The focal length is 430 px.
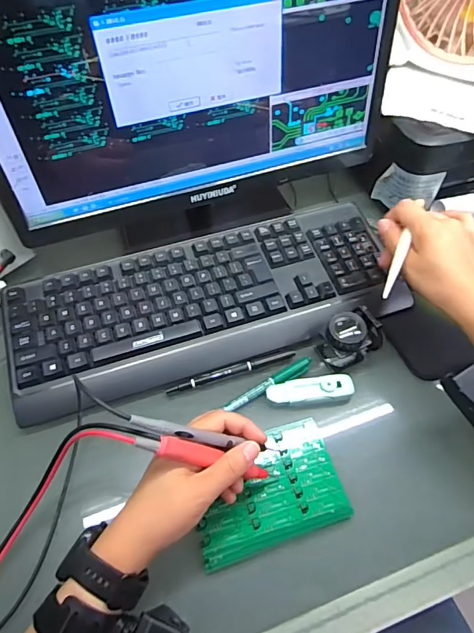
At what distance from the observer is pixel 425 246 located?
402 millimetres

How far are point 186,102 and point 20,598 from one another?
466 mm

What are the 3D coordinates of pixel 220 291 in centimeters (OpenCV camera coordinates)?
(-1.8, -2.8, 48.5)

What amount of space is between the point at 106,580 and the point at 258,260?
1.126 ft

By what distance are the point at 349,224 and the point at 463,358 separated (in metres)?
0.20

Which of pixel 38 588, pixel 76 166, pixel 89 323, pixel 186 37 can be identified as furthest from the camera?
pixel 76 166

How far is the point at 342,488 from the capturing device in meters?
0.39

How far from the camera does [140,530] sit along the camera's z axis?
31.2 centimetres

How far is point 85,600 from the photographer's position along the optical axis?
0.29 metres

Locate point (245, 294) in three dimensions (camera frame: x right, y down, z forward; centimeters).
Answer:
(0.9, -2.4, 48.1)

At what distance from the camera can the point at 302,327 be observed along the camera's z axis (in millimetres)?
477

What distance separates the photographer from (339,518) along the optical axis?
1.229 ft

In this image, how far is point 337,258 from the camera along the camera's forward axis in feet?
1.69

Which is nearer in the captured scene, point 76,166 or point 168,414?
point 168,414

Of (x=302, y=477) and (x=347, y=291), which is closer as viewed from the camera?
(x=302, y=477)

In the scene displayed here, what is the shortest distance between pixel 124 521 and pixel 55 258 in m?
0.37

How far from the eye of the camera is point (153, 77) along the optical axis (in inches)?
16.34

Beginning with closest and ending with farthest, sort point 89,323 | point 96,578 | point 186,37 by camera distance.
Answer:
point 96,578
point 186,37
point 89,323

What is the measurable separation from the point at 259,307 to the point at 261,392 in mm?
95

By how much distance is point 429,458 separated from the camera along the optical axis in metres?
0.41

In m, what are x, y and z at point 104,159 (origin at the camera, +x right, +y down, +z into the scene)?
(-0.218, -0.257, 0.712)

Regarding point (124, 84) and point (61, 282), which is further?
point (61, 282)

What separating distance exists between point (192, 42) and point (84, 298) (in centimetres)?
27.5
